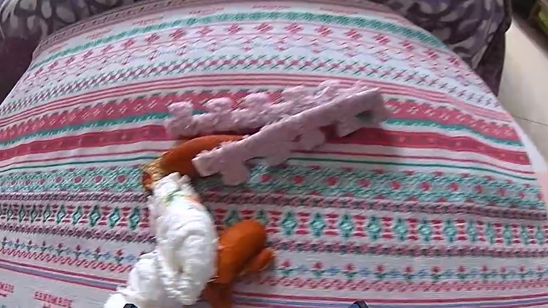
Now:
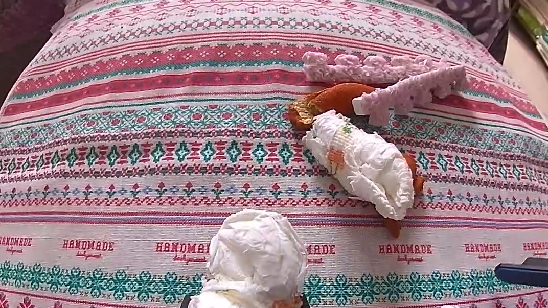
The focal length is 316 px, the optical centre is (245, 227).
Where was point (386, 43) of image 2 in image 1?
[287, 71]
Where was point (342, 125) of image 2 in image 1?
[169, 192]
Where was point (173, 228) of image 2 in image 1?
[45, 281]
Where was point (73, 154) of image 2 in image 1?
[0, 208]
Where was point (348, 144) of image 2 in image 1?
[161, 215]
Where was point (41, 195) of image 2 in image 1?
out of view
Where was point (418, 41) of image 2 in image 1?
[339, 61]
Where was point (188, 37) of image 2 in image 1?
[90, 94]
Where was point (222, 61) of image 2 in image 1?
[108, 120]
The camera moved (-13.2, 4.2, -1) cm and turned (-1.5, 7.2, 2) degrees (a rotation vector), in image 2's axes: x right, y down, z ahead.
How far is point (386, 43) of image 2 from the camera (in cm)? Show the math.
In image 1: (287, 71)
Lens distortion: too large to triangulate
Estimated depth ≈ 23.7 cm
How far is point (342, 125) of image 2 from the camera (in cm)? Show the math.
In image 1: (169, 192)
Lens distortion: too large to triangulate
Estimated depth ≈ 18.6 cm
